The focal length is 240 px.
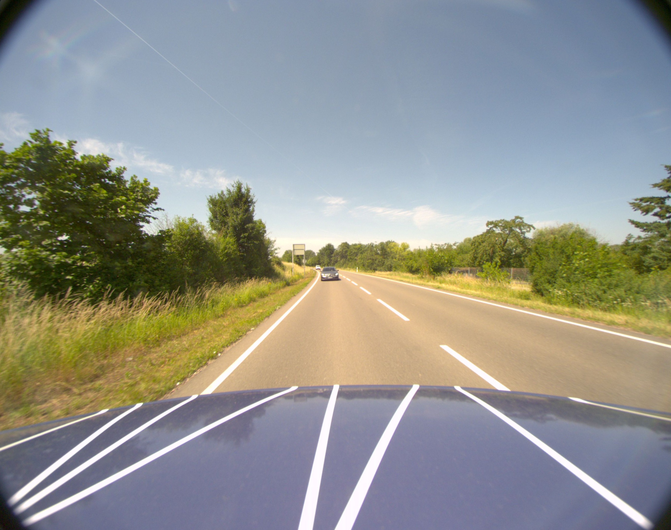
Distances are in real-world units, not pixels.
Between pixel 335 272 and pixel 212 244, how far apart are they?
13.3 metres

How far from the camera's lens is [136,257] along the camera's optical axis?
25.2 feet

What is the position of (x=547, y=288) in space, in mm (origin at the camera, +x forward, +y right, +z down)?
(9288, 8290, 822)

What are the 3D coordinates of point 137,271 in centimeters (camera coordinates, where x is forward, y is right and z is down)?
(765, -648, 11)

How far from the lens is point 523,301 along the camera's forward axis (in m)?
9.74

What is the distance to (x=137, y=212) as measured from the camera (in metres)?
7.52

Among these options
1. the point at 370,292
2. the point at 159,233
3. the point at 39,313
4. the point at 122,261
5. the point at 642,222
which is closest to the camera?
the point at 39,313

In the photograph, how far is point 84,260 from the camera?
6434 millimetres

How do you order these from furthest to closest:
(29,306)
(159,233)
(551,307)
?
(159,233), (551,307), (29,306)

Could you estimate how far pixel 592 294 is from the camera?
7756mm

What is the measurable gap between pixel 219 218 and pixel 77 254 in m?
11.9

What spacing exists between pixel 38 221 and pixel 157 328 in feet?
11.8

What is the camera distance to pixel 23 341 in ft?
12.6

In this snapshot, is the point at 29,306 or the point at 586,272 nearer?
the point at 29,306

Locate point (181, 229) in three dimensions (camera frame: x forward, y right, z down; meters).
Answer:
(11.13, -7.33, -1.81)

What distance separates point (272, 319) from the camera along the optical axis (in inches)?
302

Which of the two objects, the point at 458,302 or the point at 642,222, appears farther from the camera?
the point at 642,222

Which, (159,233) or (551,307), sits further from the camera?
(159,233)

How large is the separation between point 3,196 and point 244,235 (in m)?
11.7

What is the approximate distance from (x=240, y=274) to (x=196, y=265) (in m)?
4.20

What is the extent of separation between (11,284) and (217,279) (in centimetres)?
820

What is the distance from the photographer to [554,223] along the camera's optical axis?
4966cm

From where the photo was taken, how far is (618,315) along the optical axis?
6549mm
